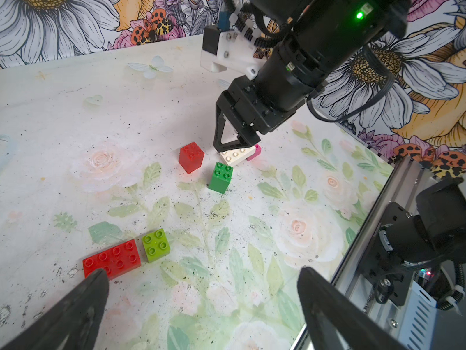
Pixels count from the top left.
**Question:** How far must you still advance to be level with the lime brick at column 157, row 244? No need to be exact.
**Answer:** 13 centimetres

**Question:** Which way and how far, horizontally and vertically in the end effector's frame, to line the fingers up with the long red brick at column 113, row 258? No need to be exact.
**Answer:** left 12 centimetres / down 12 centimetres

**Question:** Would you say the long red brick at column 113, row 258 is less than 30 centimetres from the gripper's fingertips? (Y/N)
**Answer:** Y

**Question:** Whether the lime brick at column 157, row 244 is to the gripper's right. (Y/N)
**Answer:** N

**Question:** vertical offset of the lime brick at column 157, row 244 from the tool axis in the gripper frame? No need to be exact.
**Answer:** down 12 centimetres

